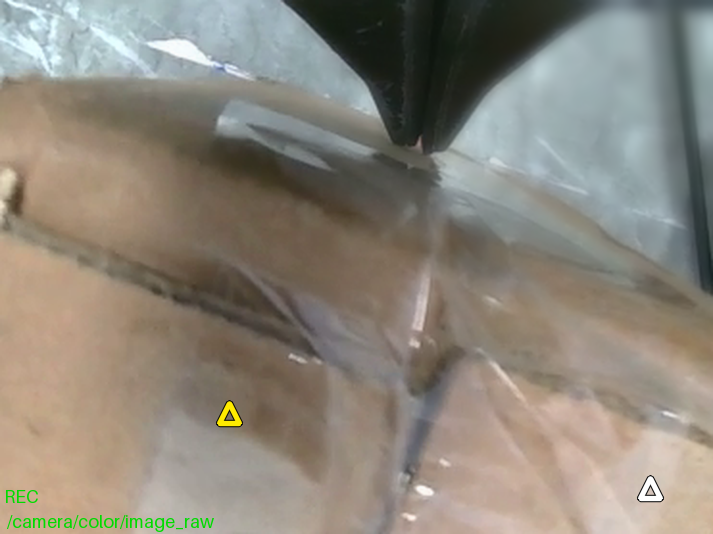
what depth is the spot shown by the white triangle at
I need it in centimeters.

around 8.7cm

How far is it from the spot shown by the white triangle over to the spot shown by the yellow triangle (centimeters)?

around 4.9cm

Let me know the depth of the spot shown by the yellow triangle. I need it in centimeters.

around 8.3cm

